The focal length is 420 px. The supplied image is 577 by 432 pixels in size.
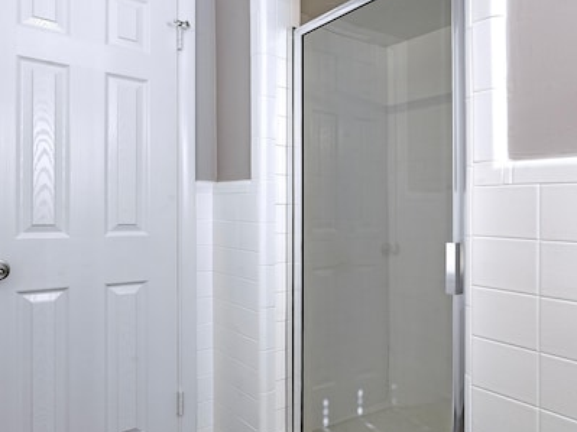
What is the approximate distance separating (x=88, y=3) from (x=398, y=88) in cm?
102

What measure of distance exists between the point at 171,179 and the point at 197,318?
539 millimetres

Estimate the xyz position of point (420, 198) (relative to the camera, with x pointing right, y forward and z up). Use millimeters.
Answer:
(349, 1209, 49)

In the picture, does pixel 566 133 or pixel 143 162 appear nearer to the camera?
pixel 566 133

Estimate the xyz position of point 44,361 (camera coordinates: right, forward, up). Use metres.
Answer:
(-0.76, 1.24, -0.46)

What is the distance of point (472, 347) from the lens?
0.96 metres

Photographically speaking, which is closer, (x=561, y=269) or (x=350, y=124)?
(x=561, y=269)

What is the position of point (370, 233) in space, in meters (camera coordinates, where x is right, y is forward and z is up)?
(0.24, 1.33, -0.05)

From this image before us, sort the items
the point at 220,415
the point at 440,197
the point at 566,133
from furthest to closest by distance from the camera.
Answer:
the point at 220,415 > the point at 440,197 > the point at 566,133

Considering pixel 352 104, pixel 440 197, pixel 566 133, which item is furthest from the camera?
pixel 352 104

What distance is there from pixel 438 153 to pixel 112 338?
1161 millimetres

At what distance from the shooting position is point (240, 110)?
5.02ft

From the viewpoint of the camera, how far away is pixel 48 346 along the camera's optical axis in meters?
1.24

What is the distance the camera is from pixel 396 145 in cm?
126

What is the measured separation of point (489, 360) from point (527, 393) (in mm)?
80

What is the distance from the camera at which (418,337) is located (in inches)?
48.1

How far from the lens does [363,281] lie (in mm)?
1360

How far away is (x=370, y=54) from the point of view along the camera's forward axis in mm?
1315

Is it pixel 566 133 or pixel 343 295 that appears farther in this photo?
pixel 343 295

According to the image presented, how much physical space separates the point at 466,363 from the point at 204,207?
1013 millimetres

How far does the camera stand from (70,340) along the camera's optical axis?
4.21 feet

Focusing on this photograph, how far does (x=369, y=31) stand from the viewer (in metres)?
1.32

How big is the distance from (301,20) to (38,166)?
3.89ft
